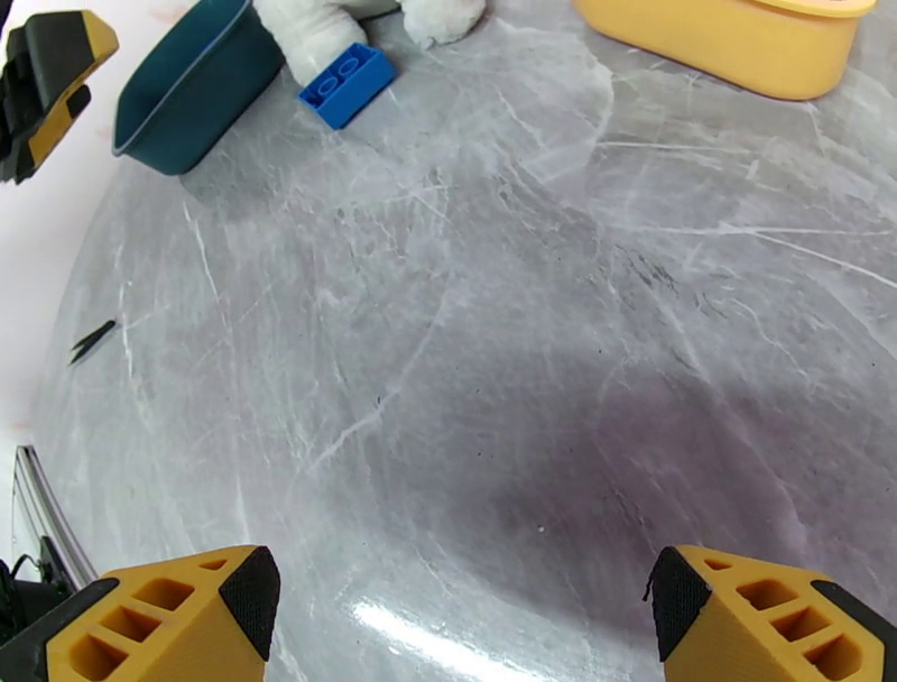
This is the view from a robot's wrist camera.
The side offset from the fingertips to the yellow tray located at (777, 48) works out to 112 mm to the right.
Looking down the gripper's axis, the fingertips are behind the plush dog located at (313, 31) by 223 mm.
In this image, the plush dog located at (313, 31) sits on the gripper's left.
